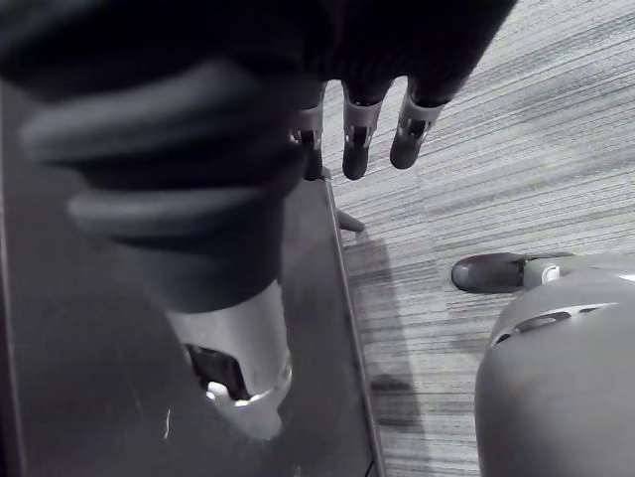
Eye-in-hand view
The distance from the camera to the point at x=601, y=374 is 4.8 in.
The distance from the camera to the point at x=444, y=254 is 24.8 in.
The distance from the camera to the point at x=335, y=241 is 17.5 in.
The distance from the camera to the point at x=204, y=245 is 2.0 in.
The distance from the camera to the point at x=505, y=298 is 22.6 in.
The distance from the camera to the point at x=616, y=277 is 7.7 in.
